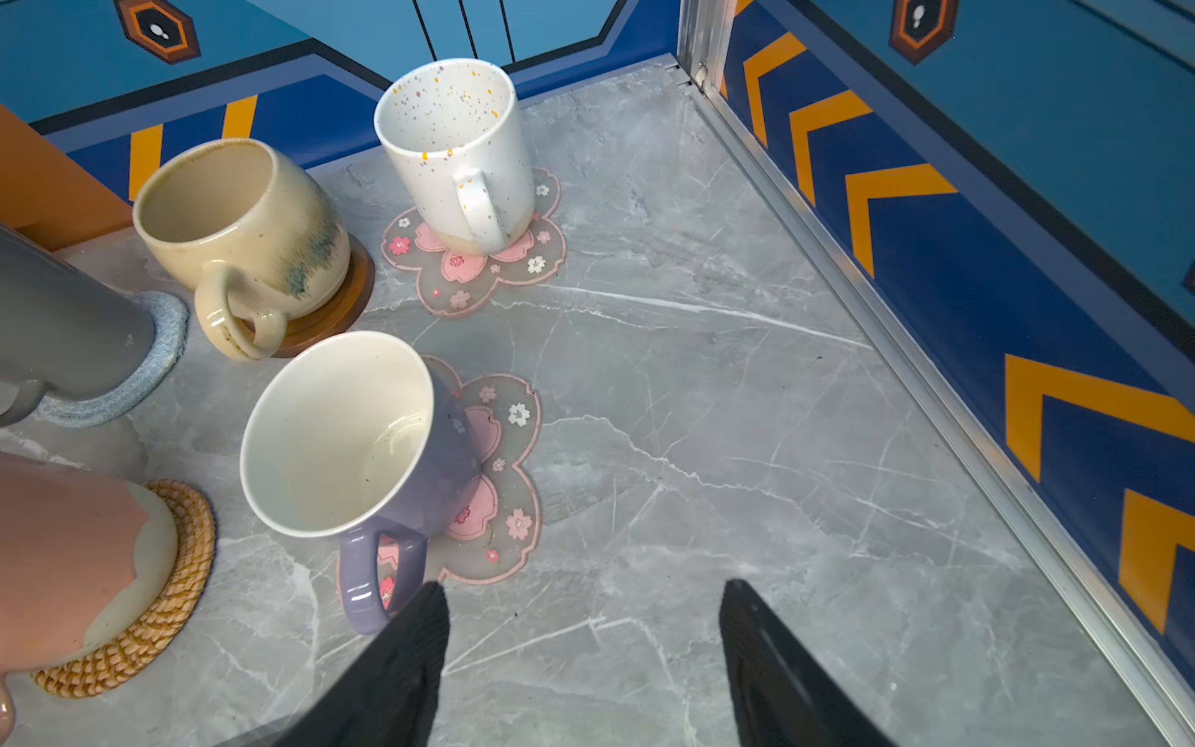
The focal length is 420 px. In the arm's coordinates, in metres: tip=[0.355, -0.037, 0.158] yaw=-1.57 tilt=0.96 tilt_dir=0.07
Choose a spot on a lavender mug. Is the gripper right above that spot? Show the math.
Lavender mug: at (350, 440)
Going straight down, the gripper lands at: (614, 606)
Gap right in the picture ≈ -0.154 m
Gap up in the picture ≈ 0.080 m
Picture right, in the arm's axes = (cos(yaw), sin(yaw)) = (cos(-1.57), sin(-1.57)) = (0.001, -1.000)
Picture up, in the arm's axes = (-sin(yaw), cos(yaw)) = (1.000, 0.001)
Move = gap right × picture right + gap up × picture up = -0.154 × (0.001, -1.000) + 0.080 × (1.000, 0.001) = (0.080, 0.154) m
Goal = tip + move = (0.355, -0.037) + (0.080, 0.154) = (0.435, 0.117) m
Length of the move = √(0.080² + 0.154²) = 0.174 m
Lined up (within 0.02 m)? 0.174 ≥ 0.02, so no
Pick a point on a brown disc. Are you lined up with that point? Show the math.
Brown disc: at (350, 291)
Going straight down, the gripper lands at: (614, 606)
Gap right in the picture ≈ -0.193 m
Gap up in the picture ≈ 0.194 m
Picture right, in the arm's axes = (cos(yaw), sin(yaw)) = (cos(-1.57), sin(-1.57)) = (0.001, -1.000)
Picture up, in the arm's axes = (-sin(yaw), cos(yaw)) = (1.000, 0.001)
Move = gap right × picture right + gap up × picture up = -0.193 × (0.001, -1.000) + 0.194 × (1.000, 0.001) = (0.194, 0.193) m
Goal = tip + move = (0.355, -0.037) + (0.194, 0.193) = (0.549, 0.156) m
Length of the move = √(0.194² + 0.193²) = 0.274 m
Lined up (within 0.02 m)? 0.274 ≥ 0.02, so no
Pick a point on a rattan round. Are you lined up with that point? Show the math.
Rattan round: at (175, 583)
Going straight down, the gripper lands at: (614, 606)
Gap right in the picture ≈ -0.255 m
Gap up in the picture ≈ 0.009 m
Picture right, in the arm's axes = (cos(yaw), sin(yaw)) = (cos(-1.57), sin(-1.57)) = (0.001, -1.000)
Picture up, in the arm's axes = (-sin(yaw), cos(yaw)) = (1.000, 0.001)
Move = gap right × picture right + gap up × picture up = -0.255 × (0.001, -1.000) + 0.009 × (1.000, 0.001) = (0.009, 0.255) m
Goal = tip + move = (0.355, -0.037) + (0.009, 0.255) = (0.364, 0.218) m
Length of the move = √(0.009² + 0.255²) = 0.255 m
Lined up (within 0.02 m)? 0.255 ≥ 0.02, so no
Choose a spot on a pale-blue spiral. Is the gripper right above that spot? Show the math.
Pale-blue spiral: at (162, 352)
Going straight down, the gripper lands at: (614, 606)
Gap right in the picture ≈ -0.336 m
Gap up in the picture ≈ 0.154 m
Picture right, in the arm's axes = (cos(yaw), sin(yaw)) = (cos(-1.57), sin(-1.57)) = (0.001, -1.000)
Picture up, in the arm's axes = (-sin(yaw), cos(yaw)) = (1.000, 0.001)
Move = gap right × picture right + gap up × picture up = -0.336 × (0.001, -1.000) + 0.154 × (1.000, 0.001) = (0.154, 0.336) m
Goal = tip + move = (0.355, -0.037) + (0.154, 0.336) = (0.509, 0.299) m
Length of the move = √(0.154² + 0.336²) = 0.370 m
Lined up (within 0.02 m)? 0.370 ≥ 0.02, so no
